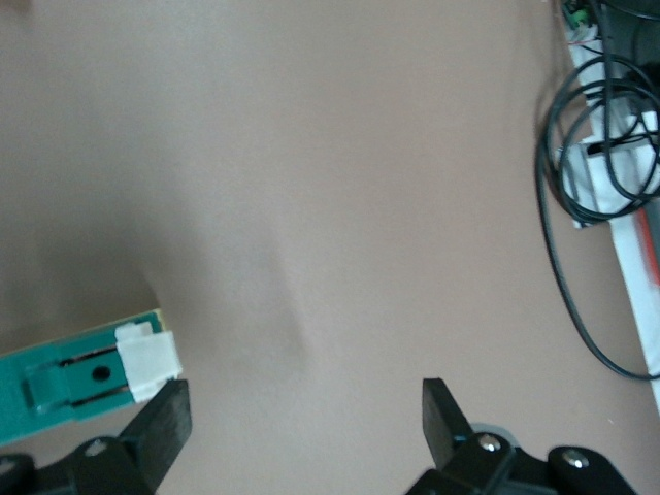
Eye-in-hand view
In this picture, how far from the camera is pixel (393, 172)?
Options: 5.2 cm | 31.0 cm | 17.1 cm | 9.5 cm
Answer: 31.0 cm
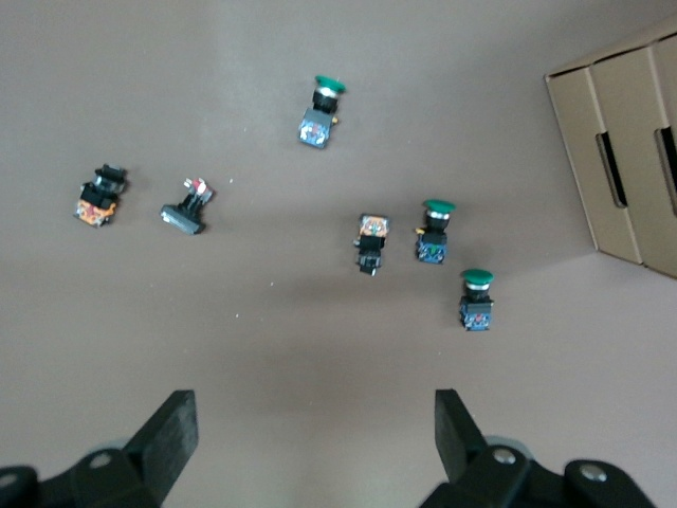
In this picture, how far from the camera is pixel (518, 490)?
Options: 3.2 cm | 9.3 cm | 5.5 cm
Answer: 9.3 cm
